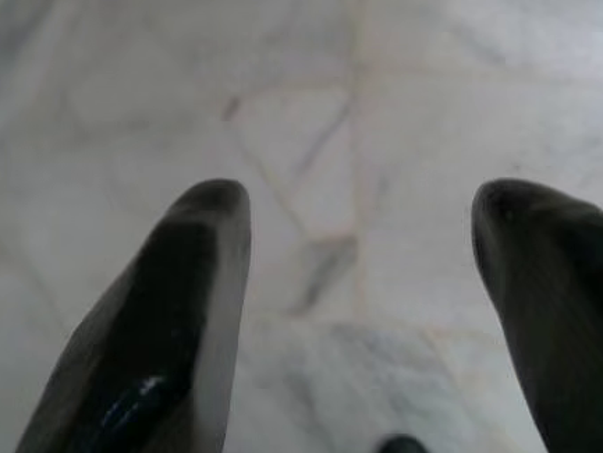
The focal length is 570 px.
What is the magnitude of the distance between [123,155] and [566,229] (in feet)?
2.573

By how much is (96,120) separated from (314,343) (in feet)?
1.443

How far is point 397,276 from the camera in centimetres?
69.7

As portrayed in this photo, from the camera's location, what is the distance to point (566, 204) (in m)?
0.083

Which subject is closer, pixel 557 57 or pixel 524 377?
pixel 524 377

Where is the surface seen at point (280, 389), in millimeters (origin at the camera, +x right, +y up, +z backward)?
(-26, -192, -692)

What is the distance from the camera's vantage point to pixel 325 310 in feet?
2.297

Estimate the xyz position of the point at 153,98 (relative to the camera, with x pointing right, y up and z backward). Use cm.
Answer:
(-21.4, 18.5, -79.7)

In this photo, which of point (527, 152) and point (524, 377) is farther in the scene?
point (527, 152)

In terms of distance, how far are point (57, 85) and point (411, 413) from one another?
2.148 feet

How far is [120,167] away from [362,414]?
46.0 centimetres

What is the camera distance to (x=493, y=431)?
66.1 cm

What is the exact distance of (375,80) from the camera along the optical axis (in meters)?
0.756

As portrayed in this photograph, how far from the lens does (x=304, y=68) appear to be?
77.5 centimetres

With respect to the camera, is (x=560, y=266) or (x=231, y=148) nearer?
(x=560, y=266)

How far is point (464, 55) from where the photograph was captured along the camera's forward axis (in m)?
0.751

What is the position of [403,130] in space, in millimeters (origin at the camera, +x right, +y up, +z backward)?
(130, 125, -730)

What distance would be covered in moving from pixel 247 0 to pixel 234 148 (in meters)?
0.223

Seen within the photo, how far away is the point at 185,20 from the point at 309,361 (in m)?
0.506

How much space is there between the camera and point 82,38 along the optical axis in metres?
0.810

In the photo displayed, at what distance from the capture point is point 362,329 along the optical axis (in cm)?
69.2
